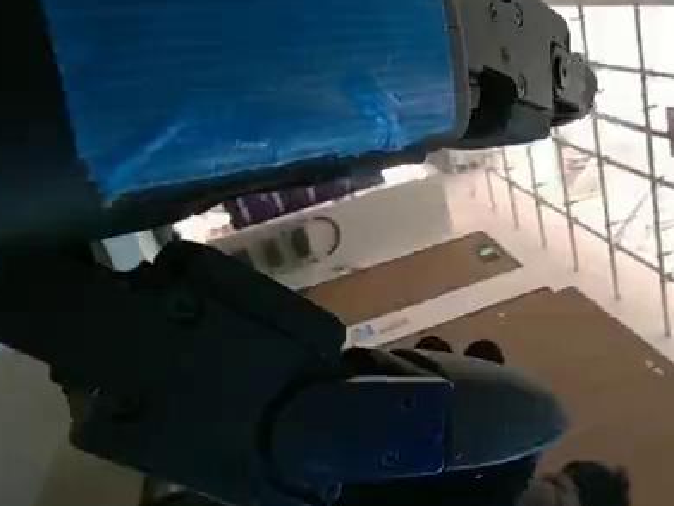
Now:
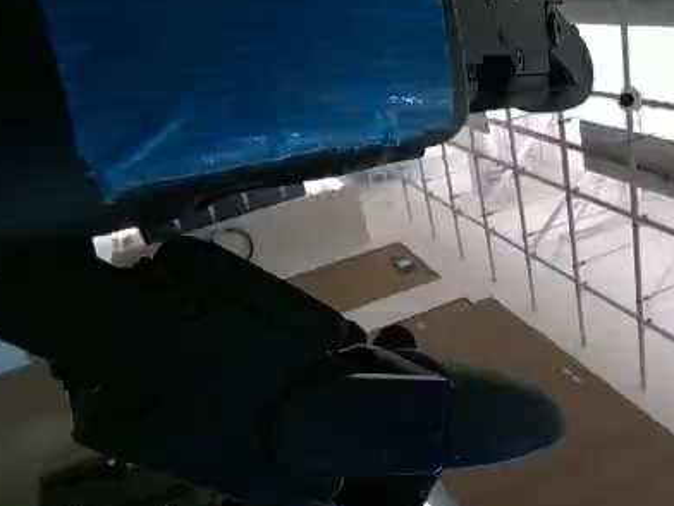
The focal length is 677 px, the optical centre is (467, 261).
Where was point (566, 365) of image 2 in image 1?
[648, 357]
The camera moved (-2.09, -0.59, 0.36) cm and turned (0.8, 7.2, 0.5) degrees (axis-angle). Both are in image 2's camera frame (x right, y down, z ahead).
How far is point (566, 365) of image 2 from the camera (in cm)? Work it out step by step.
Same point in image 1: (648, 357)
Lens distortion: small
With the camera's turn undone = (648, 357) rotated by (-0.8, -7.2, -0.5) degrees = (560, 363)
Disparity in x = 560 − 566 = -6 px, too small to triangulate
Depth by eye ≈ 317.1 cm
